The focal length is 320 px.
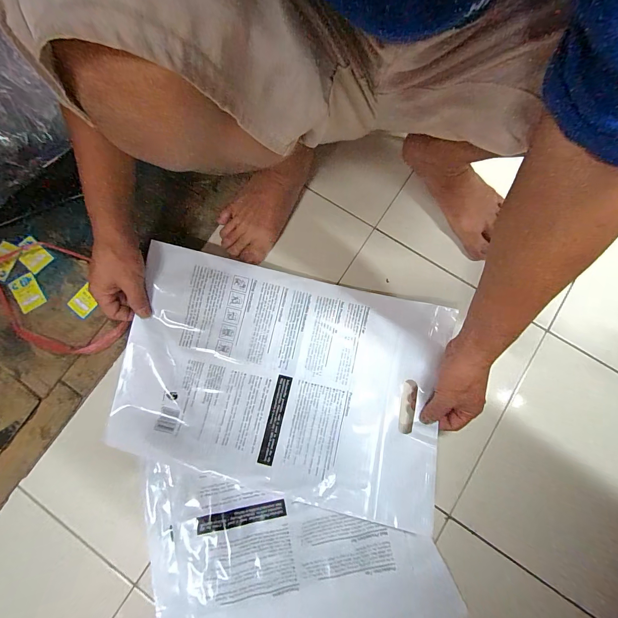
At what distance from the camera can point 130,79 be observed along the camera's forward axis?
0.458ft

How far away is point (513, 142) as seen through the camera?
30.1 centimetres

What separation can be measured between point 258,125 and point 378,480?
41.8 centimetres

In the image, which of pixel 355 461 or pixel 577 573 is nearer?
pixel 355 461

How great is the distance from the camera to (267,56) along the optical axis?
162 millimetres

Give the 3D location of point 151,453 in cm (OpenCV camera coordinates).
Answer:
(-22.3, 20.4, 44.6)

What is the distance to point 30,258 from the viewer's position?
0.488 m

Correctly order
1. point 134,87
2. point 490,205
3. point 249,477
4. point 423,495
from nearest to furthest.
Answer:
1. point 134,87
2. point 423,495
3. point 249,477
4. point 490,205

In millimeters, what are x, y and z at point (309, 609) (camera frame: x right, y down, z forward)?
(0, 394, 415)

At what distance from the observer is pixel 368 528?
424mm

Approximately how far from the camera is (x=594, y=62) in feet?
0.663

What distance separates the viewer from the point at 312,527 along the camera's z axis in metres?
0.424

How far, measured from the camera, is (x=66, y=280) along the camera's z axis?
1.602 feet

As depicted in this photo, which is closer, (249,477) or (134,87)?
(134,87)

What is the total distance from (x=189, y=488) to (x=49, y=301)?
0.348m

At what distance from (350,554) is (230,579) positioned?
6.28 inches

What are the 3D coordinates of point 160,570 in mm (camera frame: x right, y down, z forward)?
(-196, 345, 417)

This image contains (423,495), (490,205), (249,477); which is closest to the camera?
(423,495)

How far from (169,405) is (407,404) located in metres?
0.337

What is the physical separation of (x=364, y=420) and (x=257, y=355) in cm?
17.9

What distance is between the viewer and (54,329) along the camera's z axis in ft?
1.543

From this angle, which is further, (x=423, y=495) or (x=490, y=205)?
(x=490, y=205)

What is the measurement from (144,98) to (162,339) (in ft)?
1.175
